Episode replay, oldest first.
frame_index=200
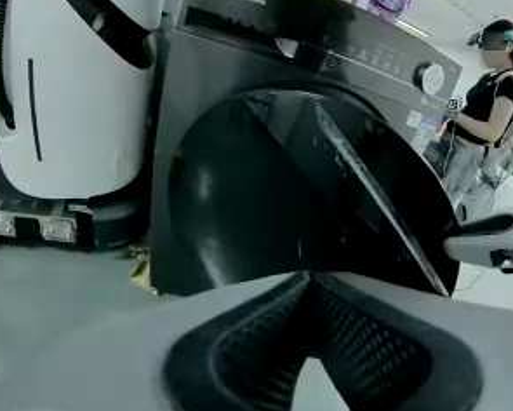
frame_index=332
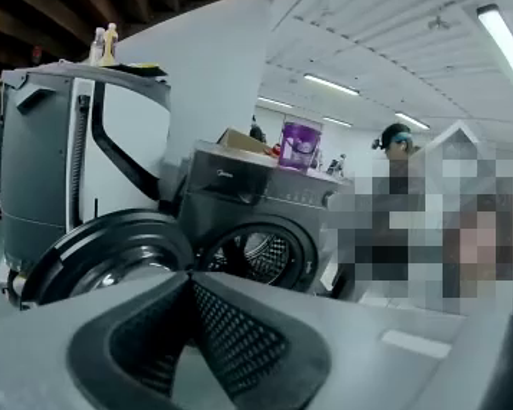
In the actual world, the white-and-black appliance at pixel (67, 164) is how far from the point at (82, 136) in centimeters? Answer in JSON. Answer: {"value_cm": 11.8}
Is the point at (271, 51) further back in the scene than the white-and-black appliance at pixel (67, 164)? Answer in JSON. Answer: {"value": true}
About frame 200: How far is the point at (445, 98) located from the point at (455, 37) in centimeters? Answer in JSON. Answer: {"value_cm": 621.0}
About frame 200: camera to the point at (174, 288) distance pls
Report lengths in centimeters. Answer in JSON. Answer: {"value_cm": 76.5}
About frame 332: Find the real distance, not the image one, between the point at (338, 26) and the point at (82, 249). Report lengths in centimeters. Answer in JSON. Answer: {"value_cm": 335.8}
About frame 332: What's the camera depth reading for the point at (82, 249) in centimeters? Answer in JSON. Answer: {"value_cm": 32.2}
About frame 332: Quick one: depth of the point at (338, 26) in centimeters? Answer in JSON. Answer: {"value_cm": 227.9}
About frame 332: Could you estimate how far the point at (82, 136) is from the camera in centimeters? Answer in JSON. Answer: {"value_cm": 52.7}
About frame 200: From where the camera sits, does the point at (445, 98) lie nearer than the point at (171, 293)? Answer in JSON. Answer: {"value": true}
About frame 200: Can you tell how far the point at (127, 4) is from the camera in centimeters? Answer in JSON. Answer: {"value_cm": 45.1}
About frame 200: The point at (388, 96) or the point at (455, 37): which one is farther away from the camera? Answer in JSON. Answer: {"value": "point at (455, 37)"}
